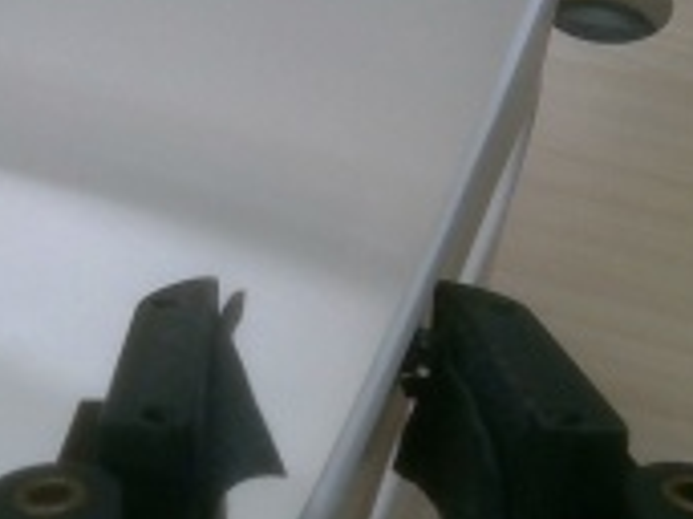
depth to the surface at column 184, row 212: 27.7 cm.
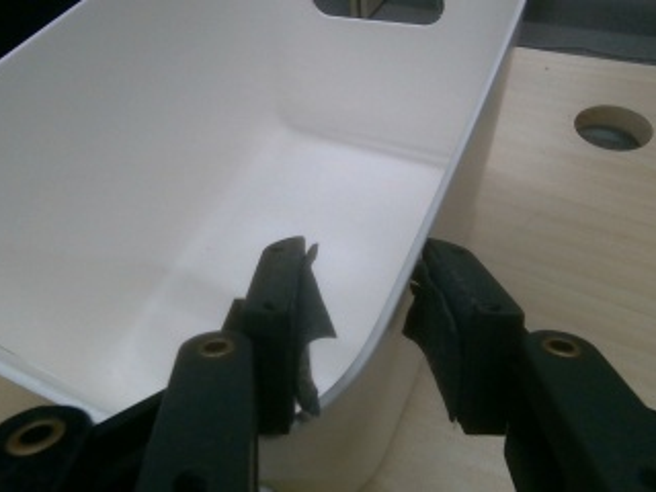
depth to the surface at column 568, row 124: 31.8 cm.
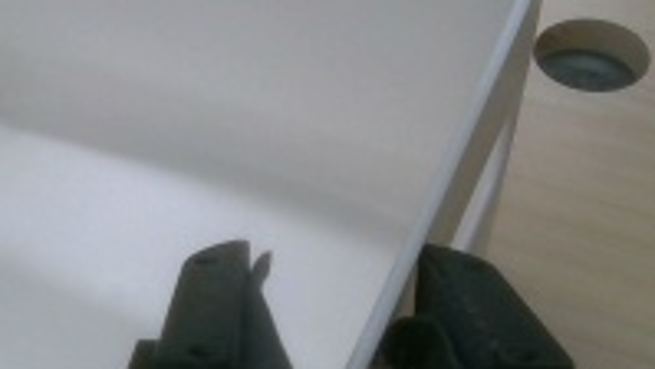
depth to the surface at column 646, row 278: 26.1 cm.
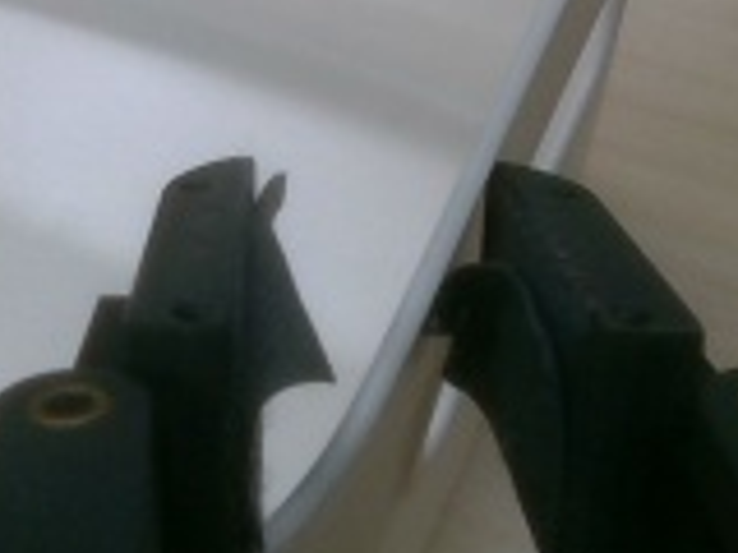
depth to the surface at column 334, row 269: 25.0 cm.
